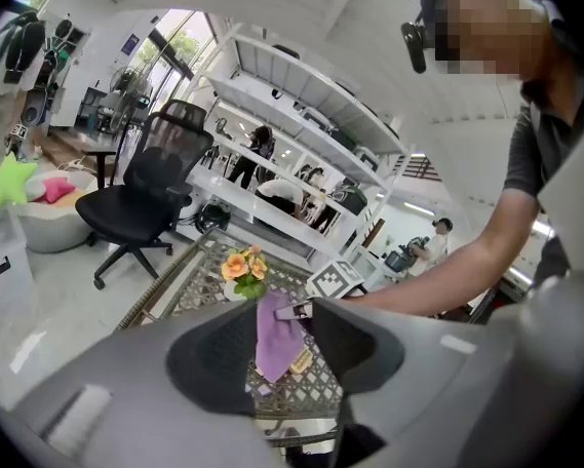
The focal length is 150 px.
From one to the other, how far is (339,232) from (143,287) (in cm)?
205.3

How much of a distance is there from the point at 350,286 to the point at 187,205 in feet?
4.745

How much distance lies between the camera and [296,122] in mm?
1074

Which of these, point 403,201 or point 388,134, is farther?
point 403,201

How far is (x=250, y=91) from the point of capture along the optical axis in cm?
85.9

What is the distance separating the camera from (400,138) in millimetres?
1640

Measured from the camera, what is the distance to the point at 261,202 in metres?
1.628

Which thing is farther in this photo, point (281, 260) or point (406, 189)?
point (406, 189)

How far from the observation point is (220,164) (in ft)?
9.394

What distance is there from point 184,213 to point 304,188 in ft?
3.560

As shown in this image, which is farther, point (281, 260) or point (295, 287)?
point (281, 260)

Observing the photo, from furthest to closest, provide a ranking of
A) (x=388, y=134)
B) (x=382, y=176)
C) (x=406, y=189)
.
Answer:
(x=406, y=189), (x=382, y=176), (x=388, y=134)

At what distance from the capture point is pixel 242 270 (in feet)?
0.997

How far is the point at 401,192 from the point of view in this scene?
443.2 centimetres

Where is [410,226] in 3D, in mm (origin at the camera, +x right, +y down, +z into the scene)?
(3904, -211, 4460)

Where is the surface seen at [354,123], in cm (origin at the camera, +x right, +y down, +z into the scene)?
(66.9, -113.7, 133.5)

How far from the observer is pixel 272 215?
146.9 centimetres

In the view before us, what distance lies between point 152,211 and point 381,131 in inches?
76.16

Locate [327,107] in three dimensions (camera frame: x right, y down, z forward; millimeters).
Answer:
(393, -1306, 1297)

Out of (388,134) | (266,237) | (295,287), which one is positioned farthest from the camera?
(266,237)

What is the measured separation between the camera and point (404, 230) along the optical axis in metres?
4.568

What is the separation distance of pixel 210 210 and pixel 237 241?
95.2cm

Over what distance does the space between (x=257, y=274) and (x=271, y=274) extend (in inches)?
10.87
